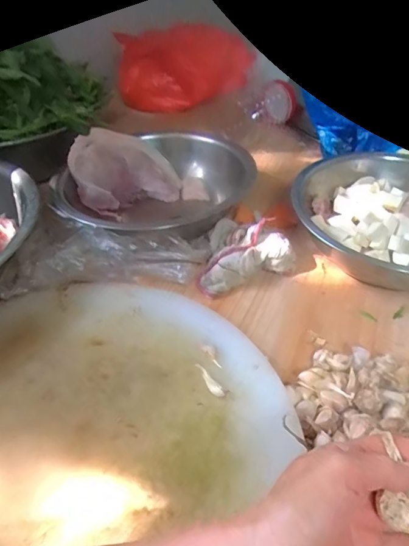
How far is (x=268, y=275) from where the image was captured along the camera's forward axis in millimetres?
549

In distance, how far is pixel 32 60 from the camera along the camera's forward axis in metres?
0.61

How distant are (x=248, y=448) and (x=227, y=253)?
240 mm

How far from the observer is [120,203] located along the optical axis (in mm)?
672

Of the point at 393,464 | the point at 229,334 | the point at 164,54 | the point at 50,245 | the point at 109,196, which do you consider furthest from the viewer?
the point at 164,54

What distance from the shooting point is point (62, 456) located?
0.35 m

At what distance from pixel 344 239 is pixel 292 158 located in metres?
0.29

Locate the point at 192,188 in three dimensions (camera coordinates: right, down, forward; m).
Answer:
(-0.020, -0.139, 0.680)

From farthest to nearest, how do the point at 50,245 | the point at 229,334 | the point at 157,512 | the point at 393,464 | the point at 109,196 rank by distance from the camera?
the point at 109,196
the point at 50,245
the point at 229,334
the point at 157,512
the point at 393,464

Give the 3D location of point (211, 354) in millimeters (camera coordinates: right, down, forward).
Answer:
(7, 83, 422)

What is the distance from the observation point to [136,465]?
0.35m

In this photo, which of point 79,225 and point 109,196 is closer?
point 79,225

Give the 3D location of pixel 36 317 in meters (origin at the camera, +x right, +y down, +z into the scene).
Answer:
(-0.186, 0.049, 0.455)

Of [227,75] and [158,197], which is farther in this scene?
[227,75]

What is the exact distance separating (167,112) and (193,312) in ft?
1.88

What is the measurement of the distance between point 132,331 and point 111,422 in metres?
0.10

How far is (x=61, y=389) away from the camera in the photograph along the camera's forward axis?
1.312 feet

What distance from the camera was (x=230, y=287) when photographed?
0.53 metres

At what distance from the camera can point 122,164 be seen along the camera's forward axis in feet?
2.13

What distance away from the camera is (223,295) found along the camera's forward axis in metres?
0.53

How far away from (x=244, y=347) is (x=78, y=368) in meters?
0.17

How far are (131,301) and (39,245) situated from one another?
0.14 m

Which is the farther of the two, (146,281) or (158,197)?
(158,197)
